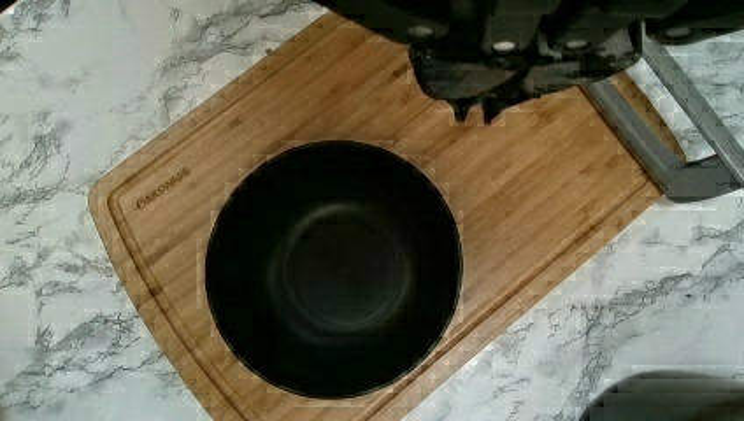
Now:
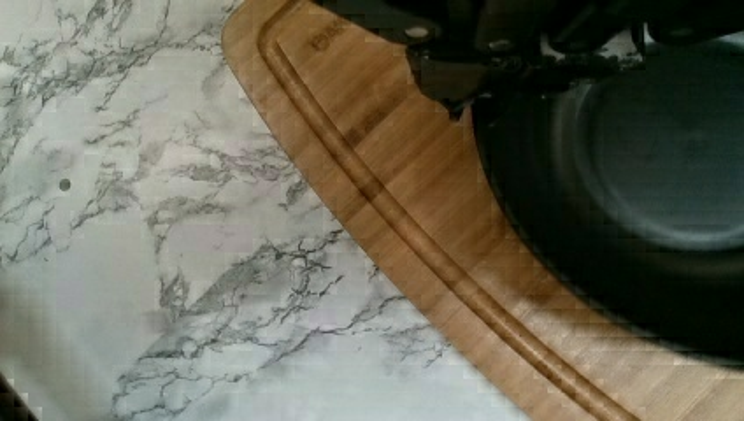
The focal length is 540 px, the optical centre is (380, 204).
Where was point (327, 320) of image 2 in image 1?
[127, 362]
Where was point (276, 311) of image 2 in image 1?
[99, 354]
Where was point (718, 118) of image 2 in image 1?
[341, 270]
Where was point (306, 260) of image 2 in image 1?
[120, 326]
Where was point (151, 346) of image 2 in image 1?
[26, 367]
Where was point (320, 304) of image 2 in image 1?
[125, 352]
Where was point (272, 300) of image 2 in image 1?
[98, 347]
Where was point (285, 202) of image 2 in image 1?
[114, 290]
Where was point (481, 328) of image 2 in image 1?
[201, 374]
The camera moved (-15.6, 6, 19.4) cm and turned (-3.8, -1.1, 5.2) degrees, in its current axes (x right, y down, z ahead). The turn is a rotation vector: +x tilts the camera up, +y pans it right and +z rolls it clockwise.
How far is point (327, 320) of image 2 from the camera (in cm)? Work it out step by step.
Match in image 1: (127, 362)
Lens distortion: small
Corrected for the turn = (127, 362) rotated by (3.8, 1.1, -5.2) degrees = (157, 344)
Shift in x = 157 - 327 = -170 px
Pixels from centre = 157 - 380 = -223 px
Depth = (focal length · move right - pixels from centre · move ahead) / shift = (540 · (-15.6) - (-223) · 19.4) / (-170) = (-8424 - (-4326.2)) / (-170) = -4097.8 / (-170) = 24.1 cm
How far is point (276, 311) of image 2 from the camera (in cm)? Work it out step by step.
Match in image 1: (99, 354)
Lens distortion: small
Corrected for the turn = (99, 354) rotated by (3.8, 1.1, -5.2) degrees = (129, 338)
Shift in x = 129 - 276 = -147 px
Pixels from centre = 129 - 380 = -251 px
Depth = (focal length · move right - pixels from centre · move ahead) / shift = (540 · (-15.6) - (-251) · 19.4) / (-147) = (-8424 - (-4869.4)) / (-147) = -3554.6 / (-147) = 24.2 cm
